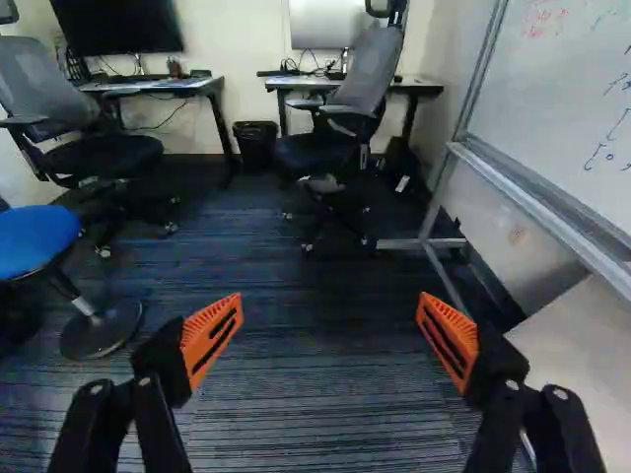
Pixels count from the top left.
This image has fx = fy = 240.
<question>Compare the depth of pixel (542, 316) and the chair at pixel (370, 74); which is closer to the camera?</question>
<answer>Pixel (542, 316).</answer>
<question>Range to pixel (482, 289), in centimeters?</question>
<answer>124.1 cm.</answer>
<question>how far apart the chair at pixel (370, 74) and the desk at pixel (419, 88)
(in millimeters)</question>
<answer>750 mm.</answer>
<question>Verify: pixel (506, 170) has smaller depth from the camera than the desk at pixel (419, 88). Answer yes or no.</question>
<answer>Yes.</answer>
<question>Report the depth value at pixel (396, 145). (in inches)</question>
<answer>85.9 in.</answer>
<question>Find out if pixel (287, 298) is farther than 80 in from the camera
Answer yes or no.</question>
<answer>No.</answer>
